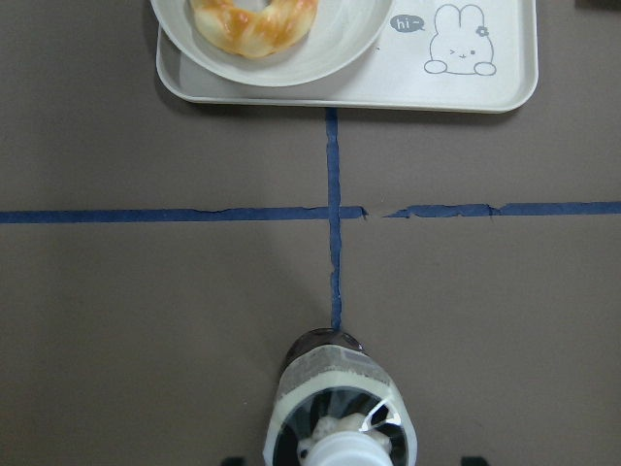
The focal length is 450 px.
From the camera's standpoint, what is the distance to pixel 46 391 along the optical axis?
342mm

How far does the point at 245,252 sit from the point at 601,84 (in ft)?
1.08

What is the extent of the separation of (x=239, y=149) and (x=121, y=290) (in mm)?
145

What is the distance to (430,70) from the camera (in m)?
0.37

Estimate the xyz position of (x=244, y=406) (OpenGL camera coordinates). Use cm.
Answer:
(-5.2, -13.4, -34.3)

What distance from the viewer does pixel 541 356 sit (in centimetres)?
35.0

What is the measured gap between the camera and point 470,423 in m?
0.34

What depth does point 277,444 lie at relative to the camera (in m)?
0.17

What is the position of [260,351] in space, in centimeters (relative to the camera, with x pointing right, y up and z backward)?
(-4.0, -9.3, -34.7)

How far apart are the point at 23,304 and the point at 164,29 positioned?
23.9cm

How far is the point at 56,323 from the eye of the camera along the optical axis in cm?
34.8

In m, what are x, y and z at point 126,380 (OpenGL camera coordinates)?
(-0.142, -0.114, -0.344)

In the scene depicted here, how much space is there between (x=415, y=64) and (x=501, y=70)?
0.07 metres

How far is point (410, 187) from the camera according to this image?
0.36m

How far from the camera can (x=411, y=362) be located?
13.71 inches

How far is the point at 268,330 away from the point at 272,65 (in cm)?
21.2

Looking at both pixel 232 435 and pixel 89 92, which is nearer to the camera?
pixel 232 435

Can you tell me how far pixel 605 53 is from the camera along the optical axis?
38.0 cm

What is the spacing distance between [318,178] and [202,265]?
116mm

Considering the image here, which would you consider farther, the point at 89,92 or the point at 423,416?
the point at 89,92
